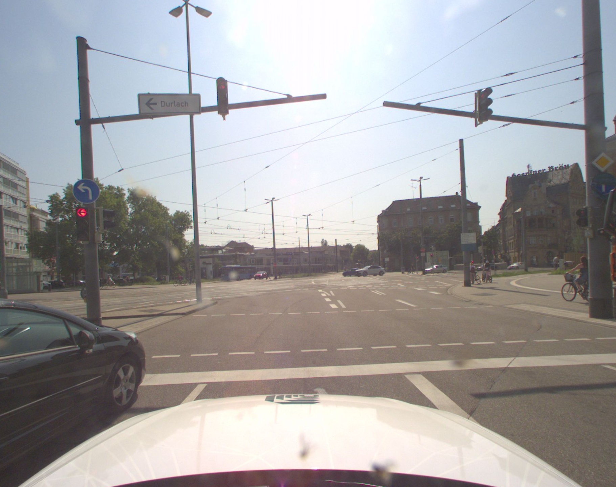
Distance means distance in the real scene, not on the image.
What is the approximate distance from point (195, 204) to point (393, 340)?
1168 centimetres

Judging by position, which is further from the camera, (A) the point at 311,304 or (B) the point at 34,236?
(B) the point at 34,236

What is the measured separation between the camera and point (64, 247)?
5216cm

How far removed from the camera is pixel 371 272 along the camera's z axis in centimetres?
5181

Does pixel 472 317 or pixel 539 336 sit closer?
pixel 539 336

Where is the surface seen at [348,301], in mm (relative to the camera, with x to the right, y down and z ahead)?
(1943, 2842, 16248)

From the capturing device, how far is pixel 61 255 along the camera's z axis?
173 feet

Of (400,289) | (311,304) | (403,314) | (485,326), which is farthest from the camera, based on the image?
(400,289)

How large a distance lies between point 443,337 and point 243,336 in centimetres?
455

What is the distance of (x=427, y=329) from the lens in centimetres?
844

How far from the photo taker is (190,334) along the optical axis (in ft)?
25.8

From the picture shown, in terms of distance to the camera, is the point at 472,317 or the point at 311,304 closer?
the point at 472,317

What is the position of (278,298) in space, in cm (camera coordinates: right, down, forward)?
(-172, 308, 1833)

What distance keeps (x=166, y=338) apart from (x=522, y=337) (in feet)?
26.2

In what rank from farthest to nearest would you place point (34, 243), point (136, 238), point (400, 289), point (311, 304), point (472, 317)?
point (136, 238) > point (34, 243) > point (400, 289) > point (311, 304) > point (472, 317)

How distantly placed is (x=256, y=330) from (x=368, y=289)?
624 inches

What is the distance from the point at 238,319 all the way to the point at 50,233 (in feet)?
198

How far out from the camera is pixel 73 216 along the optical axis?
186 ft

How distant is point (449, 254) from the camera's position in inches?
2825

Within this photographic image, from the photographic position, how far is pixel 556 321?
941cm

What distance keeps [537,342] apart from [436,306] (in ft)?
21.7

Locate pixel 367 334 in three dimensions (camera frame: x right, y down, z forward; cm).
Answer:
(139, 213, 777)

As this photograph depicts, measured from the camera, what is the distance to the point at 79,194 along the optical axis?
25.4 feet
